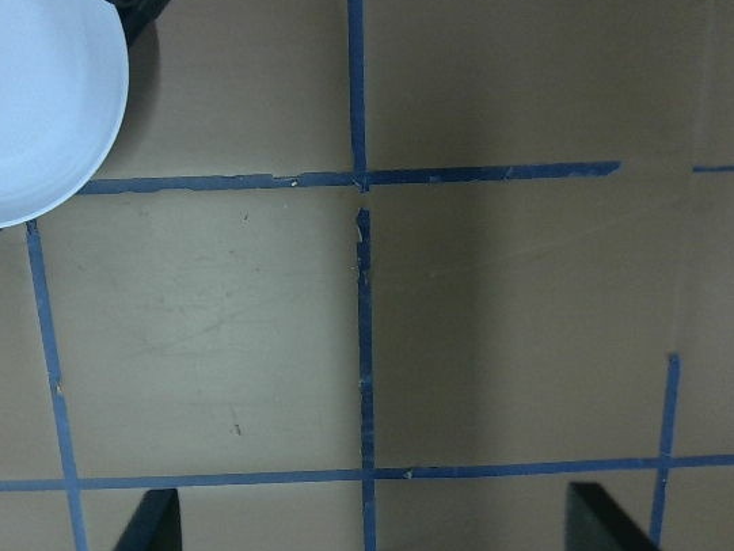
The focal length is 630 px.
How far is the plate at x=6, y=54 from where the fingertips are? (Unit: mm) Answer in a sentence.
Answer:
The plate at x=6, y=54 is 391 mm away.
